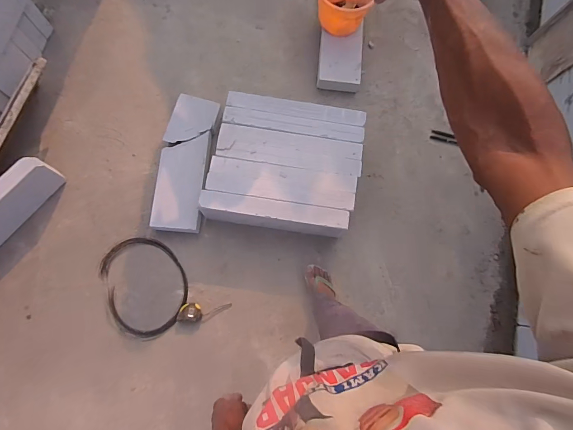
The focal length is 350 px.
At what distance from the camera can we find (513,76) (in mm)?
321

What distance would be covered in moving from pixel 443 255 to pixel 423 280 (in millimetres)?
132

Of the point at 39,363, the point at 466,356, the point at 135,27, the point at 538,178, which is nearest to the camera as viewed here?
the point at 538,178

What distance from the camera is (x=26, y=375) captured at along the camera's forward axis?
4.369ft

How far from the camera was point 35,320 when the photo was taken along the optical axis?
139.2 centimetres

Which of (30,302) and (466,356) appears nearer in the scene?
(466,356)

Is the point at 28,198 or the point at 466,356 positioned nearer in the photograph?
the point at 466,356

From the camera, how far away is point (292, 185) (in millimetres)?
1368

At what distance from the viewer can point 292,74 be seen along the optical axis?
1.73m

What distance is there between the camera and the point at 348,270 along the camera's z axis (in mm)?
1492

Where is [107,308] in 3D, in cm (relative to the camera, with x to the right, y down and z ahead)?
(-73.7, 38.6, 140.9)

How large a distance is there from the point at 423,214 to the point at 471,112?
4.085 ft

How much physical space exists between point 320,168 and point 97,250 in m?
1.01

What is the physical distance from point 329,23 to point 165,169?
100.6 cm

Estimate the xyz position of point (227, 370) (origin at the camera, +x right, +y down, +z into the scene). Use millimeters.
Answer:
(-235, 617, 1372)

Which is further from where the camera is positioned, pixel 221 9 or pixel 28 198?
pixel 221 9

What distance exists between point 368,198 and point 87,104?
137.3cm

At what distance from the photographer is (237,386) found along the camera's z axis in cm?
134.7

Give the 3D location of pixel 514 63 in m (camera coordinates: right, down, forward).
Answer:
(0.207, -0.138, 0.324)

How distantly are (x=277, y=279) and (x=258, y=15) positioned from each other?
1379 millimetres

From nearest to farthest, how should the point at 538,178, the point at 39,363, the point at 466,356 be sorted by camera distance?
the point at 538,178
the point at 466,356
the point at 39,363

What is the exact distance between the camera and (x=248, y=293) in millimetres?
1475

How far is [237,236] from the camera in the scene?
1508 millimetres
